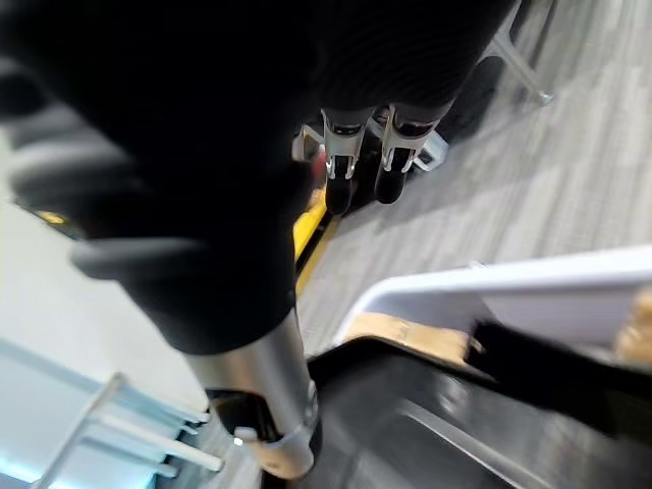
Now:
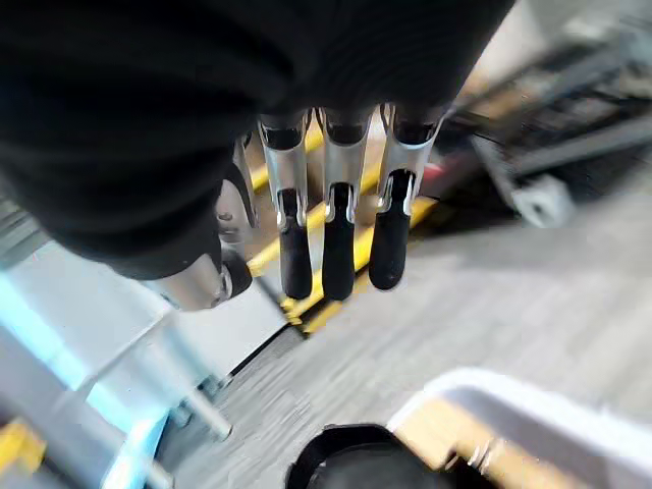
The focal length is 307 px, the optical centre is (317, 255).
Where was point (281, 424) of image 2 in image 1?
hidden
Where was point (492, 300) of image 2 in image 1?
[413, 244]
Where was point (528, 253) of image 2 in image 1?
[429, 195]
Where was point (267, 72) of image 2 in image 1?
on the gripper
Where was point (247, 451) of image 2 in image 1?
[244, 474]
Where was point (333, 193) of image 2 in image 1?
moved
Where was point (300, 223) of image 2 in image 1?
moved
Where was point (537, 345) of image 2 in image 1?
[455, 266]
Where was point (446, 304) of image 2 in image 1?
[379, 262]
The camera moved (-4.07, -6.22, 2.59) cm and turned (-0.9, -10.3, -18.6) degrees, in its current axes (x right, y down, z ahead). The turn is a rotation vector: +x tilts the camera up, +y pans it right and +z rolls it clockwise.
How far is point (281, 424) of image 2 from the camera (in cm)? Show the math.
Match in image 1: hidden, so can't triangulate
Depth ≈ 133.2 cm
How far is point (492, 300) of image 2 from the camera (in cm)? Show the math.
Match in image 1: (413, 244)
Lens distortion: small
Without the rotation = (413, 244) rotated by (0.9, 10.3, 18.6) degrees = (476, 281)
Disparity in y = 281 - 300 = -19 px
Pixels from centre = 281 - 255 = 26 px
Depth = (focal length * move down - pixels from centre * move ahead) / disparity = (307 * (-6.22) - 26 * 2.59) / (-19) = (-1909.54 - 67.34) / (-19) = -1976.88 / (-19) = 104.0 cm
